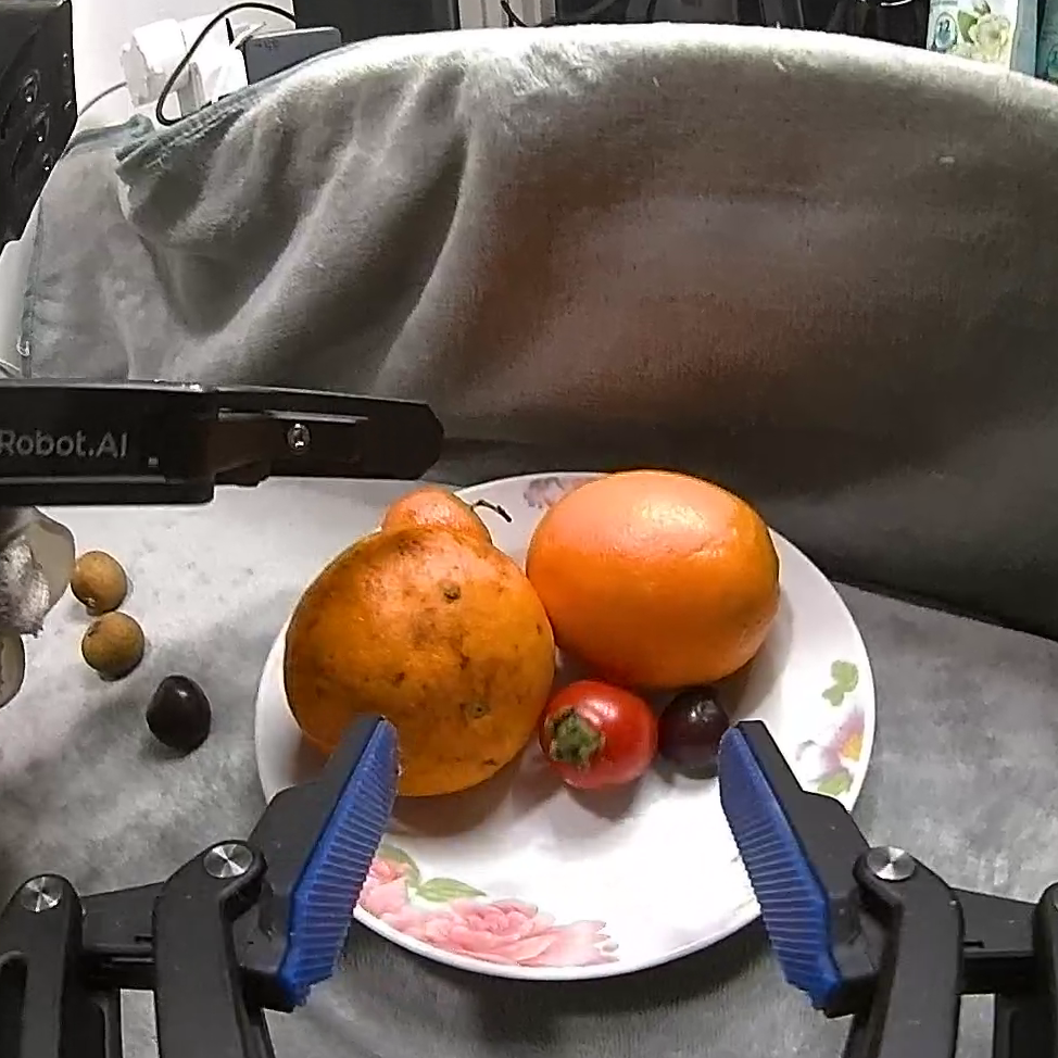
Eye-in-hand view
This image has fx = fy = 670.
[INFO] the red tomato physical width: 30 millimeters
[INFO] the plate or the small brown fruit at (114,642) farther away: the small brown fruit
